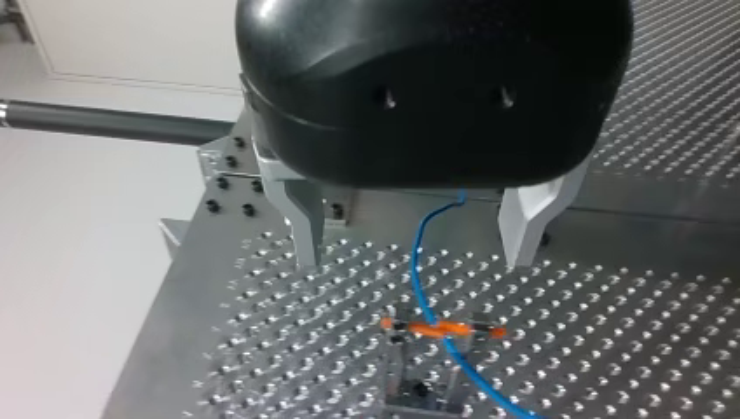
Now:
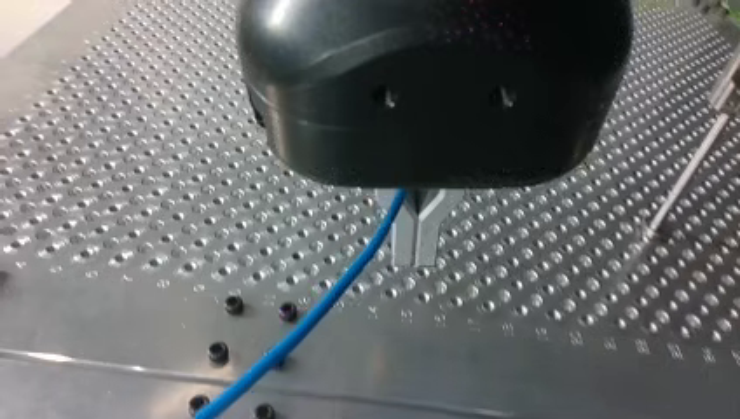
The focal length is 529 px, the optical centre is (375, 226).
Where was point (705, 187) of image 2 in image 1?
out of view
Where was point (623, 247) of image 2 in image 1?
[725, 136]
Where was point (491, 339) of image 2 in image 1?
[652, 183]
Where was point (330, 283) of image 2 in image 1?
hidden
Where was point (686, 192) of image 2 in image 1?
out of view
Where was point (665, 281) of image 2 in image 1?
out of view
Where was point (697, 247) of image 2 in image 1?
out of view
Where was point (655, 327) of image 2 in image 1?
out of view
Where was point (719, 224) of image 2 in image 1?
out of view
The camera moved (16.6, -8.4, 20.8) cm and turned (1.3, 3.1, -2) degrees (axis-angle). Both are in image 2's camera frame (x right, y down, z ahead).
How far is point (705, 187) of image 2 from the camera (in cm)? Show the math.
Same point in image 1: out of view, so can't triangulate
Depth by eye ~ 44.1 cm
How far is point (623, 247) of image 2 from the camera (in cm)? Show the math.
Same point in image 1: (725, 136)
Lens distortion: small
Corrected for the turn = (725, 136) rotated by (-1.3, -3.1, 2) degrees = (687, 162)
Parallax in y = 162 - 247 = -85 px
Pixels from centre = 162 - 226 = -64 px
Depth = (focal length * move down - pixels from centre * move ahead) / parallax = (529 * (-8.4) - (-64) * 20.8) / (-85) = (-4443.6 - (-1331.2)) / (-85) = -3112.4 / (-85) = 36.6 cm
